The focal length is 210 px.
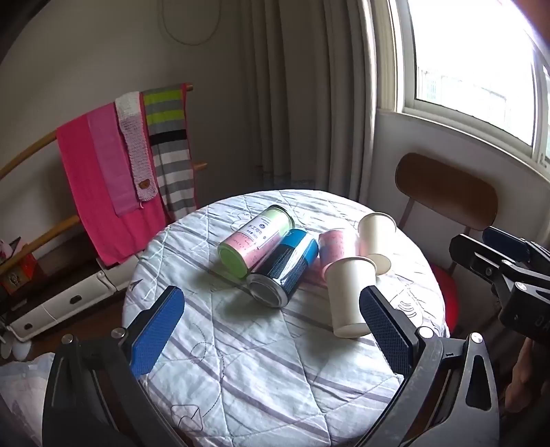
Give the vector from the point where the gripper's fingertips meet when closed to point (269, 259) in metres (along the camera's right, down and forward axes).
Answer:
(-0.001, 0.010, 0.153)

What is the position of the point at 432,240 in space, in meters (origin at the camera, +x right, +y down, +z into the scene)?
(0.701, 0.061, 0.721)

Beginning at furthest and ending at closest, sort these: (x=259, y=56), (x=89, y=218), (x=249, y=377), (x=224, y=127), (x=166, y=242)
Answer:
1. (x=224, y=127)
2. (x=259, y=56)
3. (x=89, y=218)
4. (x=166, y=242)
5. (x=249, y=377)

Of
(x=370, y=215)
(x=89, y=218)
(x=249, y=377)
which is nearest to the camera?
(x=249, y=377)

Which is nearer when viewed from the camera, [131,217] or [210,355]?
[210,355]

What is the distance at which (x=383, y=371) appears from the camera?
0.182 metres

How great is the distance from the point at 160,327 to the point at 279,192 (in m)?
0.519

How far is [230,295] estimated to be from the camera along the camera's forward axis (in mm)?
305

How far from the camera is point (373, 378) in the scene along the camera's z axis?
0.178 m

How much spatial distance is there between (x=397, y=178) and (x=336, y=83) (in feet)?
1.519

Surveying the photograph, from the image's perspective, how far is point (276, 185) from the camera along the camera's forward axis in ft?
4.443

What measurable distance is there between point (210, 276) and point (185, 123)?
933mm

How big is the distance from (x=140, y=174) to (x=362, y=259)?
3.416 feet

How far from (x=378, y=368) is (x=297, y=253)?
7.63 inches

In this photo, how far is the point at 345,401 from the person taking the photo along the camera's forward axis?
161 mm

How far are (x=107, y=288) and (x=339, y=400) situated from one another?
1.355 m

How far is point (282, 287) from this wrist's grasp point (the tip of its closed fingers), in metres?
0.131

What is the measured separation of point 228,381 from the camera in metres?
0.193

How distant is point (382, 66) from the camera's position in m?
0.601

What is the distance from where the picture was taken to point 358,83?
638 mm

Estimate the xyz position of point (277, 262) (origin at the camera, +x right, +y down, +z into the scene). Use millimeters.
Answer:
(10, 47, 277)

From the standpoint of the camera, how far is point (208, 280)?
1.085 feet

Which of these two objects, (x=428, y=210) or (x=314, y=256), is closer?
(x=314, y=256)

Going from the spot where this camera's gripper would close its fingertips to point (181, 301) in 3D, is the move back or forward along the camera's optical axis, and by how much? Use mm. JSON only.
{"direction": "back", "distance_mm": 23}

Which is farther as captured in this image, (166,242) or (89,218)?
(89,218)

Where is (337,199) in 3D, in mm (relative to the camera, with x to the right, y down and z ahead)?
(170, -68, 519)

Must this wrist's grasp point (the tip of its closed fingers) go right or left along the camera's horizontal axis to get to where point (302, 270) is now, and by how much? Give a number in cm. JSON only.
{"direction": "right", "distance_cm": 4.5}
